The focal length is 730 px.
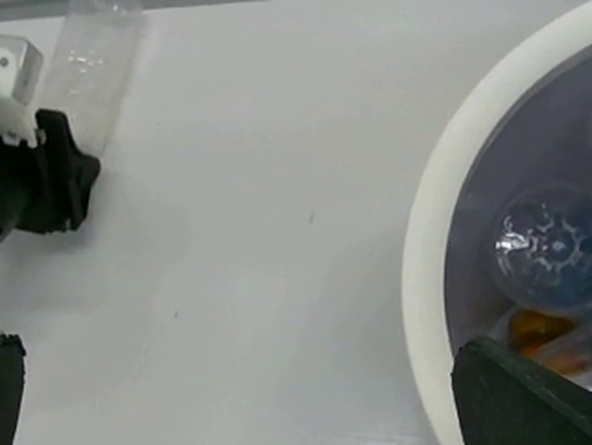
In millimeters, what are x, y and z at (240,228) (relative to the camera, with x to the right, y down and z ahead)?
(-45, 5, 582)

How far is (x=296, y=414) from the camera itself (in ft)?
1.70

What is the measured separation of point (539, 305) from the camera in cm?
34.7

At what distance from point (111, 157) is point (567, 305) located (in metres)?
0.42

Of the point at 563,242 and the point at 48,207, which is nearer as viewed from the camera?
the point at 563,242

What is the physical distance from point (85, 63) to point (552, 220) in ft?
1.56

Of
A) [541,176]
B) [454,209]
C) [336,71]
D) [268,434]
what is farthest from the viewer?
[336,71]

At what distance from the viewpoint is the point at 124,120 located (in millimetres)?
643

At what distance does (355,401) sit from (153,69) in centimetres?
34.6

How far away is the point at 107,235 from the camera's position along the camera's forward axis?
0.60m

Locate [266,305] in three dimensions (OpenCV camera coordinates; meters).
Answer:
(-0.023, 0.064, 0.555)

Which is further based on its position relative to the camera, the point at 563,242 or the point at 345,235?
the point at 345,235

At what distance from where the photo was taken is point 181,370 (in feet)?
1.79

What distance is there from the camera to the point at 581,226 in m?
0.34

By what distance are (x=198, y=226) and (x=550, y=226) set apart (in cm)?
31.6

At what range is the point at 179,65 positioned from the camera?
0.65 m

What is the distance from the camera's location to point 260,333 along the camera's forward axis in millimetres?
547

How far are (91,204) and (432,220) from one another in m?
0.42

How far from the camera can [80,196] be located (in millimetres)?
575

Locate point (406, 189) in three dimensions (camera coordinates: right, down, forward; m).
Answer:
(0.084, -0.025, 0.568)

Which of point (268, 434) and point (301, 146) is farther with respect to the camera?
point (301, 146)

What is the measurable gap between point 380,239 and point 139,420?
22.9 cm

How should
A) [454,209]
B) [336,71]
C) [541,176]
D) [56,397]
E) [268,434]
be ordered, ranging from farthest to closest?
[336,71], [56,397], [268,434], [541,176], [454,209]
